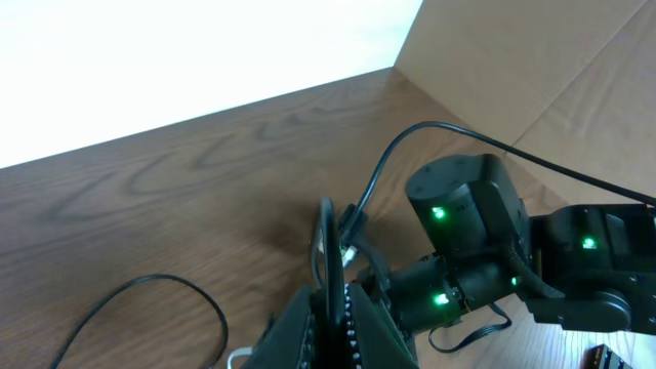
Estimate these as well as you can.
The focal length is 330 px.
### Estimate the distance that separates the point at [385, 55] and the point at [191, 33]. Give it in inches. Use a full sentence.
Measured in 3D, the distance from the point at [385, 55] to the point at [191, 33] is 23.2 inches.

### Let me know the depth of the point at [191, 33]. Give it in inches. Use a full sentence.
The point at [191, 33] appears at a camera distance of 19.3 inches.

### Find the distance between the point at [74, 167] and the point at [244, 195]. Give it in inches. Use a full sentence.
The Euclidean distance from the point at [74, 167] to the point at [244, 195] measures 9.4 inches.

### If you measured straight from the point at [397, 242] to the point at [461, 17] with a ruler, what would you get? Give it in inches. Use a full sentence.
Between the point at [397, 242] and the point at [461, 17], the distance is 24.0 inches.

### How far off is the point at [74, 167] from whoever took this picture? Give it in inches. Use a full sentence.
In this image, the depth of the point at [74, 167] is roughly 18.4 inches.

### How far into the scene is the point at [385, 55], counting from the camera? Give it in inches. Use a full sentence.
The depth of the point at [385, 55] is 36.8 inches.

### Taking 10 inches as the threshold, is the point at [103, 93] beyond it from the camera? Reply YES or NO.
YES.

